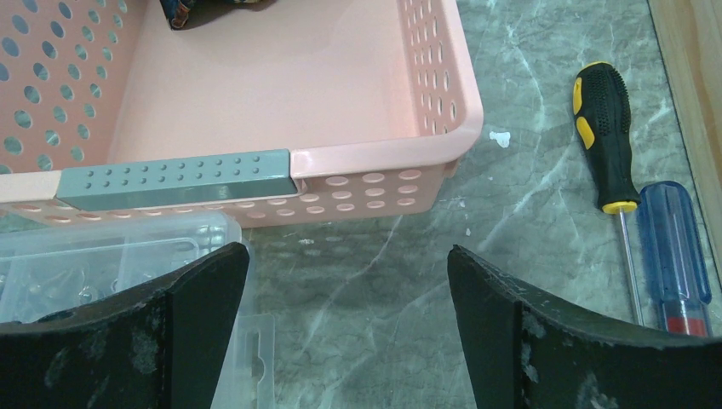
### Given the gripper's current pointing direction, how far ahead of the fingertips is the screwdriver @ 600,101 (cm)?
8.3 centimetres

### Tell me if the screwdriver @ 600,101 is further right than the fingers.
yes

